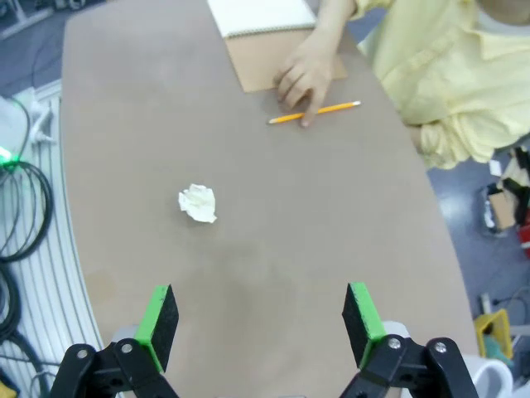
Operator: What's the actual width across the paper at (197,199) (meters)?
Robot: I'd estimate 0.049 meters.
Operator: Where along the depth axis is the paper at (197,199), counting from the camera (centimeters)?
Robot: 40.0 centimeters from the camera.
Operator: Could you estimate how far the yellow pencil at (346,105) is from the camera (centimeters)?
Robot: Its depth is about 49.9 centimeters.
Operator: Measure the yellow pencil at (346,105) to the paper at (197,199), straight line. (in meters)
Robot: Somewhere around 0.305 meters.
